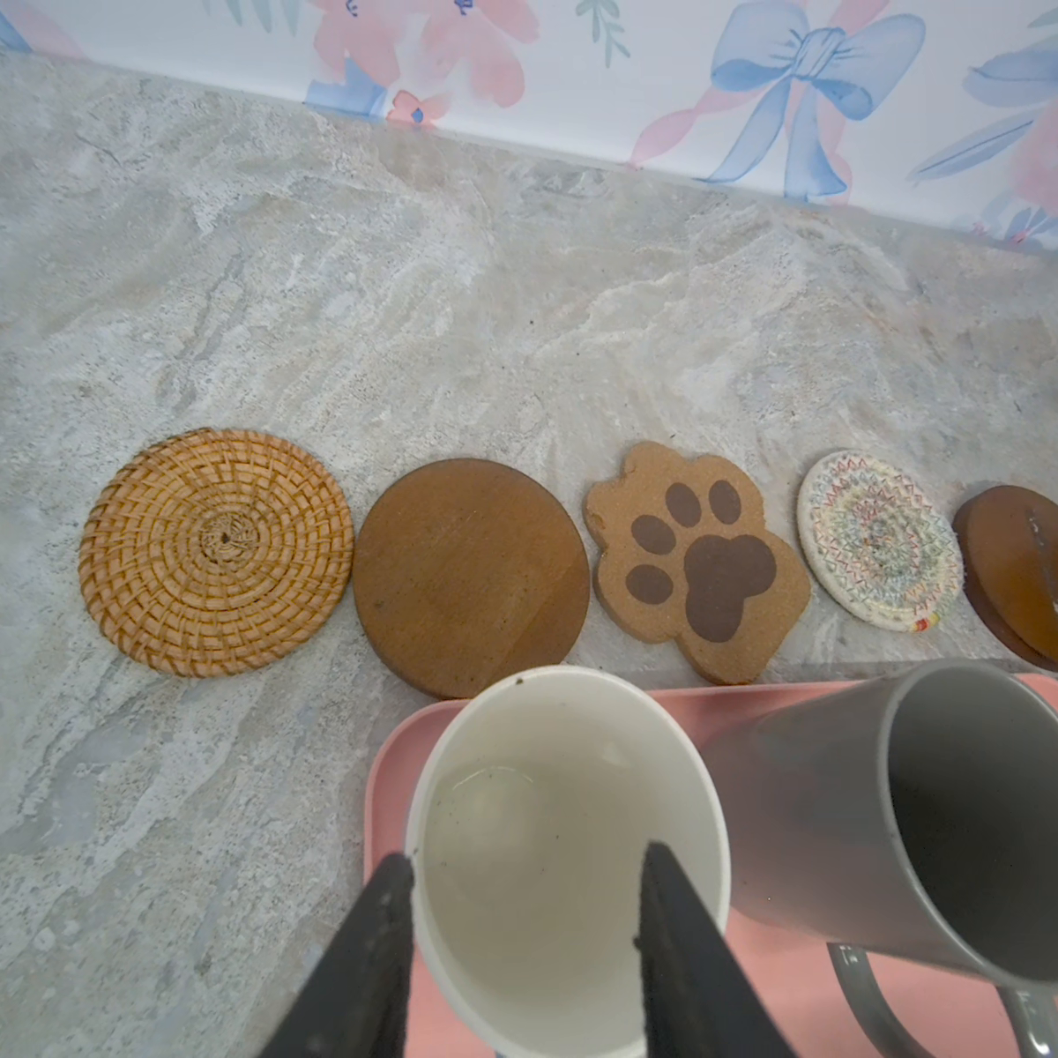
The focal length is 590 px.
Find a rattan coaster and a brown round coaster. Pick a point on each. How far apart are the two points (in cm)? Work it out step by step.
Rattan coaster: pixel (216, 553), depth ≈ 25.2 cm
Brown round coaster: pixel (469, 556), depth ≈ 27.2 cm
Difference in the image plane ≈ 10.6 cm
Depth difference = 27.2 − 25.2 = 2.0 cm
Total distance = √(difference in the image plane² + depth difference²) = √(10.6² + 2.0²) = 10.8 cm
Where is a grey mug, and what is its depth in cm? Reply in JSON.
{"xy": [915, 802], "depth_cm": 22.6}
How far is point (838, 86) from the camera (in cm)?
42.2
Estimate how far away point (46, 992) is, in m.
0.193
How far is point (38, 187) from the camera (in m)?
0.308
